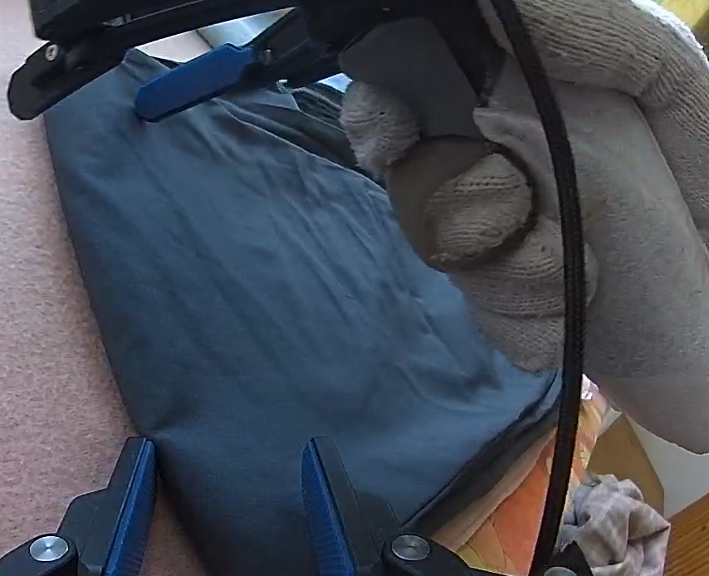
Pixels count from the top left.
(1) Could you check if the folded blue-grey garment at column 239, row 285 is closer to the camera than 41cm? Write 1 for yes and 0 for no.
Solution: 1
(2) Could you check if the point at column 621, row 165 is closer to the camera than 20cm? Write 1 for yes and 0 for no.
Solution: 1
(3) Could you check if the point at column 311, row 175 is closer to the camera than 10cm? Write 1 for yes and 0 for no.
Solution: 0
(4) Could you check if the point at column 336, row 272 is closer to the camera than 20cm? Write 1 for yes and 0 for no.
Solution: 0
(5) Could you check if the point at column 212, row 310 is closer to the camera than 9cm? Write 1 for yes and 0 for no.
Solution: 0
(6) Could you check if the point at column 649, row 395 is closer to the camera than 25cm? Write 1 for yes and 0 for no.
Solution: 1
